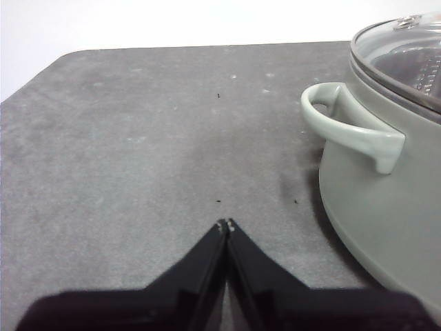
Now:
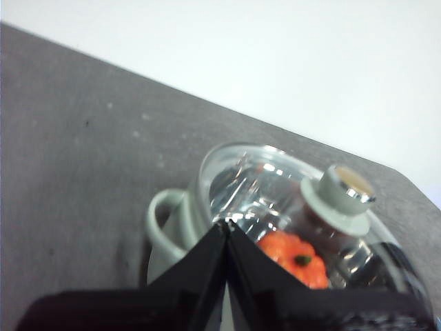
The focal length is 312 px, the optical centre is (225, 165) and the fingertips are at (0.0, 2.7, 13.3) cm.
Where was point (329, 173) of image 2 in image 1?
out of view
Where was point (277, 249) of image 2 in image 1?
out of view
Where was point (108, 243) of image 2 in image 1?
[270, 186]
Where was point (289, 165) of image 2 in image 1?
out of view
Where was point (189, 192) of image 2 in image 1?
[345, 82]
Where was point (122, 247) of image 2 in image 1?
[286, 187]
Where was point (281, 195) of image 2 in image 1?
out of view
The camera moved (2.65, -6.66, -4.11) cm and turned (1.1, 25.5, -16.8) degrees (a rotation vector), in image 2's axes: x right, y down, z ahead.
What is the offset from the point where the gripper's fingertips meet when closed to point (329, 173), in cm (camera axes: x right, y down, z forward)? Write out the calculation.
Same point in image 1: out of view, so can't triangulate
Depth by eye ≈ 27.2 cm
Right of the camera = (x − centre x) × depth / focal length = (329 − 225) × 27.2 / 312 = 9.1 cm
Down from the camera = (y − centre y) × depth / focal length = (173 − 165) × 27.2 / 312 = 0.7 cm
Offset = (right, down, depth) − fingertips = (9.1, 0.7, 27.2) − (0.0, 2.7, 13.3) = (9.1, -2.0, 13.9) cm
Would the fingertips close on that exact spot? no
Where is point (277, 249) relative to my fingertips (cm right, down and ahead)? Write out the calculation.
Same point in image 1: out of view, so can't triangulate
Depth by eye ≈ 29.8 cm
Right of the camera = (x − centre x) × depth / focal length = (277 − 225) × 29.8 / 312 = 5.0 cm
Down from the camera = (y − centre y) × depth / focal length = (249 − 165) × 29.8 / 312 = 8.0 cm
Offset = (right, down, depth) − fingertips = (5.0, 8.0, 29.8) − (0.0, 2.7, 13.3) = (5.0, 5.3, 16.5) cm
Would the fingertips close on that exact spot? no
